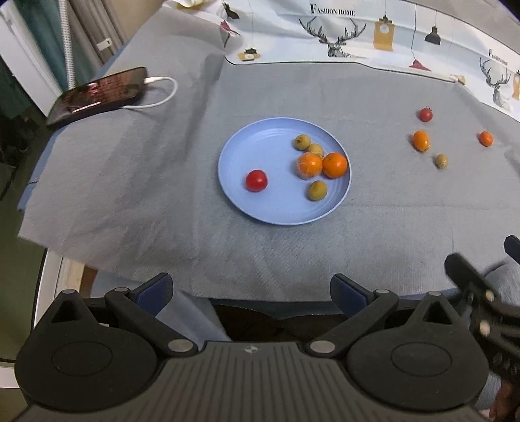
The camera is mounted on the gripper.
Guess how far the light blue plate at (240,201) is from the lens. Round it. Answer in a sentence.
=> The distance between the lens and the light blue plate at (240,201) is 33 centimeters.
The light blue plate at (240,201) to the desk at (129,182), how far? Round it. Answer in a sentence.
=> The real-world distance between the light blue plate at (240,201) and the desk at (129,182) is approximately 15 centimeters.
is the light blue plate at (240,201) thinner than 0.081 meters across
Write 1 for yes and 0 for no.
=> 0
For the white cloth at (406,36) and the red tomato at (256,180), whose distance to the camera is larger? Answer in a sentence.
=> Out of the white cloth at (406,36) and the red tomato at (256,180), the one further from the camera is the white cloth.
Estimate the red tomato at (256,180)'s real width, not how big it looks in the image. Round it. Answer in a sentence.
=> Side to side, the width of the red tomato at (256,180) is about 3 centimeters.
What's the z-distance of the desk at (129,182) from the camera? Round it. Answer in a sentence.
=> Relative to the camera, the desk at (129,182) sits at a depth of 24 centimeters.
